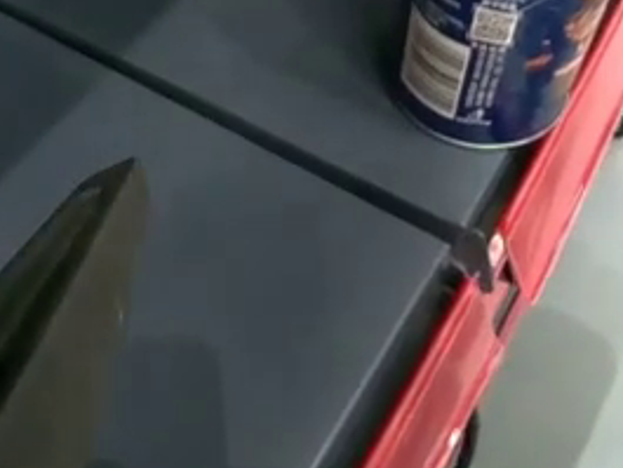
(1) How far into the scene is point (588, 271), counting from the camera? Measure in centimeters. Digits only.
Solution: 130.3
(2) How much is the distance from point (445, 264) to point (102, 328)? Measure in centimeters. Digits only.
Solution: 15.4
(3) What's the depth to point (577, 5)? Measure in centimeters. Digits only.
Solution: 21.4
